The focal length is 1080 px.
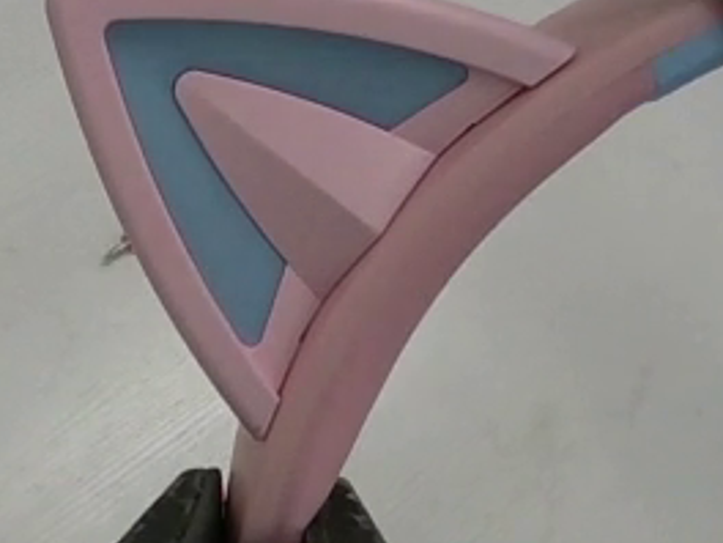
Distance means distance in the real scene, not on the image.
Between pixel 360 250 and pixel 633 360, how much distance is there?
478 mm

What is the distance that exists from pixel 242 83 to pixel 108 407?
0.405 metres

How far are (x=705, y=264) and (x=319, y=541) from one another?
531mm

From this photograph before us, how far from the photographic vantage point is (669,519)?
1.775ft

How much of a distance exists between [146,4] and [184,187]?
0.061 ft

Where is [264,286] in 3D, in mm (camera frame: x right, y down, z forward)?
(-11, 2, 117)

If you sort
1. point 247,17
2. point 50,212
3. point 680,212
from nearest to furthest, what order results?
point 247,17 < point 50,212 < point 680,212

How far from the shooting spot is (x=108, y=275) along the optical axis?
20.40 inches

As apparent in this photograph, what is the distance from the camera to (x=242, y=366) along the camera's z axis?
0.386 feet

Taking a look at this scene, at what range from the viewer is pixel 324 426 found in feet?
0.389

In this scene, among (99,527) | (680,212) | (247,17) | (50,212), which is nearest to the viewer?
(247,17)

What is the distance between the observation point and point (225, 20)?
111mm

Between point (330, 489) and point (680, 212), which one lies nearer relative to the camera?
point (330, 489)

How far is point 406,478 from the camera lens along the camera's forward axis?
0.516 m

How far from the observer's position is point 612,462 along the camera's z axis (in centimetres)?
54.5

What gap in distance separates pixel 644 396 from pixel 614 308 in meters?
0.050

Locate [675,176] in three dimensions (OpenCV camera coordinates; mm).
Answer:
(177, -52, 621)

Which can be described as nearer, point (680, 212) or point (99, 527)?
point (99, 527)

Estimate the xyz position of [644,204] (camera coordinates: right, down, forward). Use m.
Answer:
(0.158, -0.036, 0.609)

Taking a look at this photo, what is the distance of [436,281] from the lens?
0.119 m

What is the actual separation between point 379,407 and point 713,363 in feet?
0.624

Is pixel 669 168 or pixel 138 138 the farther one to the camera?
pixel 669 168

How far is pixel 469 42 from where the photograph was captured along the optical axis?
0.114 meters
